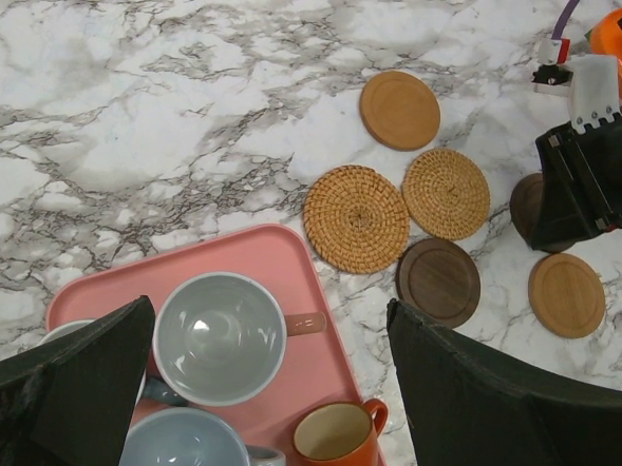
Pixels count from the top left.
lateral move to align with the grey-white cup at (184, 458)	Left by 2.6 inches.
the smooth coaster at (437, 279) depth along approach from the jaw tips	6.3 inches.
forward gripper travel left to the pink tray at (268, 253)	6.4 inches.
range to the light wooden coaster at (355, 213) from gripper tips	10.5 inches.
